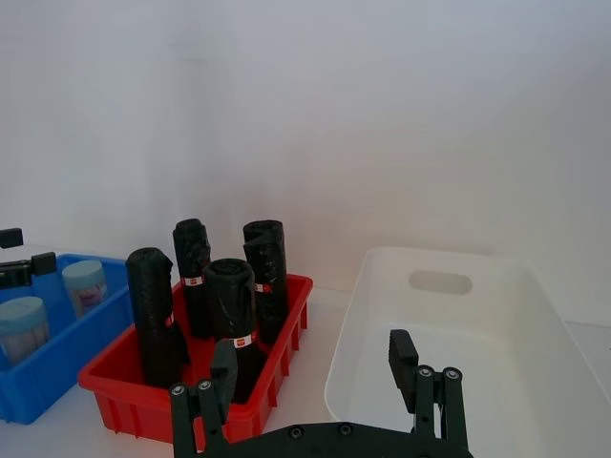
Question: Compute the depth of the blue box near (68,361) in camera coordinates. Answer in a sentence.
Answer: The blue box near (68,361) sits about 414 millimetres away.

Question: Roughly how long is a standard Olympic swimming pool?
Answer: A standard Olympic swimming pool is 50 metres long.

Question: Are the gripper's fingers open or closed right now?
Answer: They are open.

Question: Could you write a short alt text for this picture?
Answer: A black robot gripper reaches toward a red bin of black rolls, with a blue bin and a white tub on either side.

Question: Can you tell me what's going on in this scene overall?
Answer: Three plastic containers sit on a pale surface in front of a plain white wall. The blue one on the left holds clear containers with pale blue lids, the red one in the middle holds upright black rolls, and the white one on the right looks empty. Dark gripper fingers reach in from the bottom edge, and part of another dark device shows at the far left.

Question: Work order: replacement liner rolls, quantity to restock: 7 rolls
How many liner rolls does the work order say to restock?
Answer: The work order says to restock 7 rolls.

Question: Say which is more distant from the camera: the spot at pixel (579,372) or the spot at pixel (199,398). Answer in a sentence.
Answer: The spot at pixel (579,372) is the farther one.

